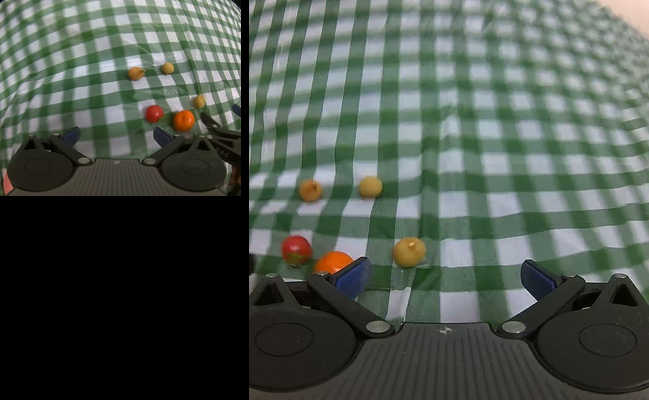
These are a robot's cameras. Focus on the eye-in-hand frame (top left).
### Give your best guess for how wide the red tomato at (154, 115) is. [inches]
roughly 1.1 inches

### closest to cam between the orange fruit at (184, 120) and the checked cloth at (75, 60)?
the orange fruit

